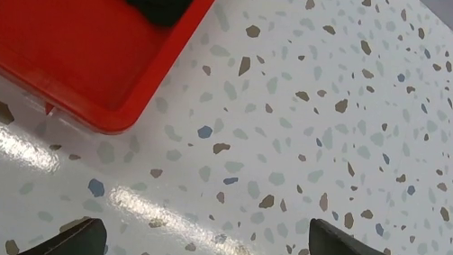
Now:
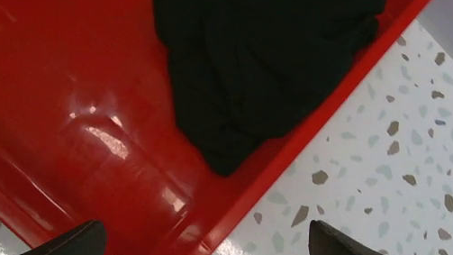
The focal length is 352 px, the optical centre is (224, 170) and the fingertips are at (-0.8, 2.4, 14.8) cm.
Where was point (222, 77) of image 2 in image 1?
out of view
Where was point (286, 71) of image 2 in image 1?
out of view
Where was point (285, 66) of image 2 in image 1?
out of view
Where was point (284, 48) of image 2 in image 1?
out of view
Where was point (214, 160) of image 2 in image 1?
[155, 13]
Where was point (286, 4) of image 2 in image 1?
out of view
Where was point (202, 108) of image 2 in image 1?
out of view
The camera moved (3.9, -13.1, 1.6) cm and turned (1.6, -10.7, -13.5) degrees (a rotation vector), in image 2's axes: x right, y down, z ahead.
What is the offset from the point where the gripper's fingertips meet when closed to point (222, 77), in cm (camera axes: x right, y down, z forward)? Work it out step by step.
Same point in image 1: out of view, so can't triangulate
Estimated depth ≈ 28.3 cm
Right of the camera = (x - centre x) × depth / focal length = (222 - 224) × 28.3 / 352 = -0.2 cm
Down from the camera = (y - centre y) × depth / focal length = (77 - 170) × 28.3 / 352 = -7.5 cm
From the fingertips = (right, down, depth) - fingertips = (-0.2, -7.5, 28.3) - (-0.8, 2.4, 14.8) = (0.6, -9.9, 13.5) cm
Between the fingers? no
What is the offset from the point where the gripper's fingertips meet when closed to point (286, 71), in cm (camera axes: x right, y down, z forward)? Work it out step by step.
Same point in image 1: out of view, so can't triangulate
Estimated depth ≈ 27.7 cm
Right of the camera = (x - centre x) × depth / focal length = (286 - 224) × 27.7 / 352 = 4.9 cm
Down from the camera = (y - centre y) × depth / focal length = (71 - 170) × 27.7 / 352 = -7.8 cm
From the fingertips = (right, down, depth) - fingertips = (4.9, -7.8, 27.7) - (-0.8, 2.4, 14.8) = (5.7, -10.2, 12.9) cm
Between the fingers? no
